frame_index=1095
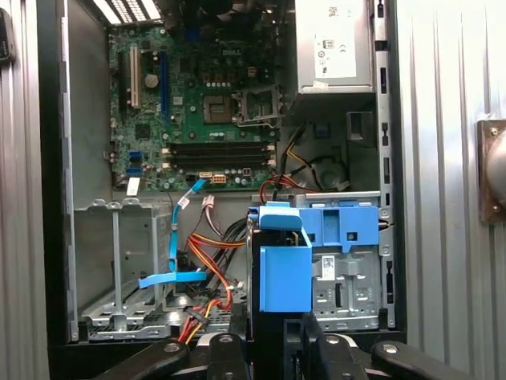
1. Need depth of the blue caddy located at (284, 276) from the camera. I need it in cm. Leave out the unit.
11.9
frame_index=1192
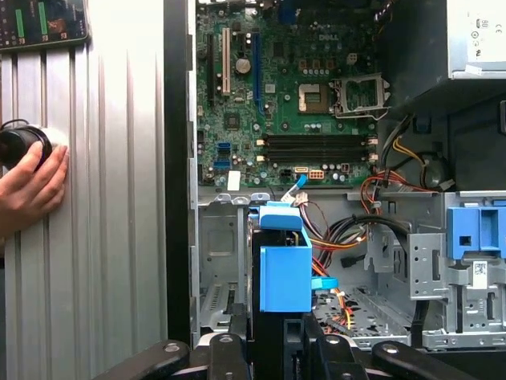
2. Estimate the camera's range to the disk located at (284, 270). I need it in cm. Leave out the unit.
12.0
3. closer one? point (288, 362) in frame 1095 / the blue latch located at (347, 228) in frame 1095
point (288, 362) in frame 1095
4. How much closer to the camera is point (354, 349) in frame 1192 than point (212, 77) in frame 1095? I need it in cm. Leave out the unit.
36.4
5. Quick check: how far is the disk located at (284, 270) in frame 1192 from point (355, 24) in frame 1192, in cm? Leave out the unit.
42.1
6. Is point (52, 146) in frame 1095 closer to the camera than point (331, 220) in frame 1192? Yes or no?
yes
